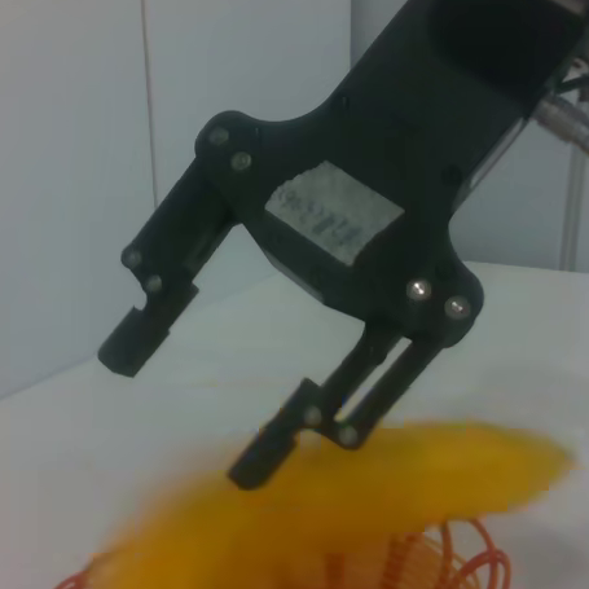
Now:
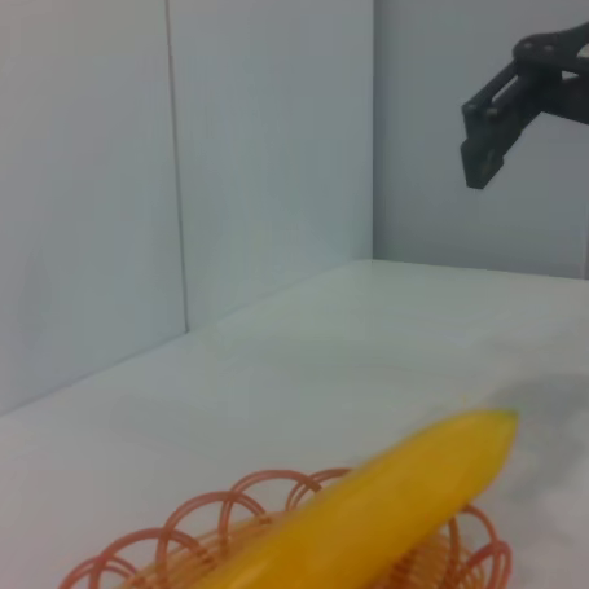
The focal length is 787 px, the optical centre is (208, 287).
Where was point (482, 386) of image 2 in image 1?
[463, 380]
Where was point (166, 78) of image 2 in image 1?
[141, 64]
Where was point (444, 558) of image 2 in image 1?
[436, 564]
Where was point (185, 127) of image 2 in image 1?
[161, 115]
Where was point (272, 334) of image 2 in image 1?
[250, 327]
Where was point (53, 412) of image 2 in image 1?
[26, 410]
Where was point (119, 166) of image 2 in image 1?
[94, 155]
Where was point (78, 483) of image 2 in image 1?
[53, 485]
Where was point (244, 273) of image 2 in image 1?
[220, 265]
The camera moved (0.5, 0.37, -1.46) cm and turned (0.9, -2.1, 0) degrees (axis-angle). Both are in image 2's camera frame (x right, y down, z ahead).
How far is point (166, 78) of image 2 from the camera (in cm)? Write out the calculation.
Match in image 1: (141, 64)
Lens distortion: small
With the camera's turn undone = (141, 64) rotated by (-0.9, 2.1, 0) degrees = (170, 78)
Disparity in x = 170 - 166 = 4 px, too small to triangulate
Depth by eye ≈ 62.1 cm
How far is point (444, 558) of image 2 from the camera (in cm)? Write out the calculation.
Match in image 1: (436, 564)
Lens distortion: small
With the camera's turn undone = (436, 564) rotated by (-0.9, 2.1, 0) degrees = (469, 581)
Disparity in x = 469 - 444 = 25 px
Pixels from centre = 469 - 208 = 261 px
Depth = (focal length × move right - pixels from centre × move ahead) / disparity = (787 × 0.5 - 261 × (-1.46)) / 25 = (393.5 - (-381.06)) / 25 = 774.56 / 25 = 31.0 cm
